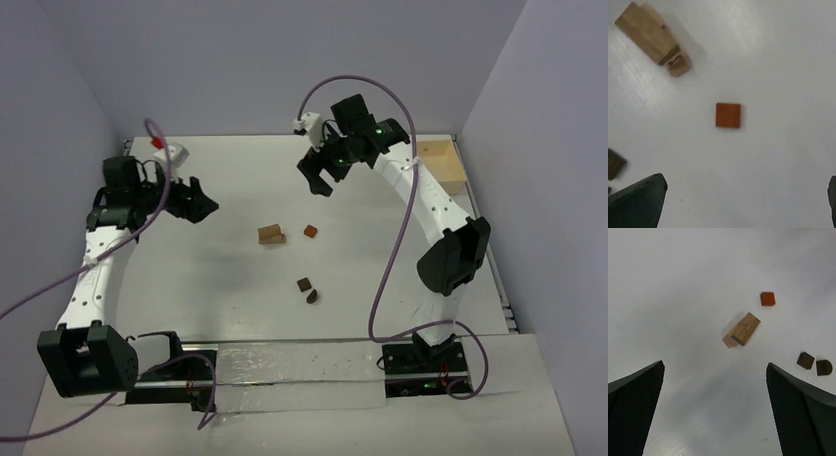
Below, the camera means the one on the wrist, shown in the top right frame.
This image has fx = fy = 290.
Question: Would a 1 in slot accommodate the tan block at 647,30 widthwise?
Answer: No.

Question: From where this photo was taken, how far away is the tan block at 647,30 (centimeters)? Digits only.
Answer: 28.7

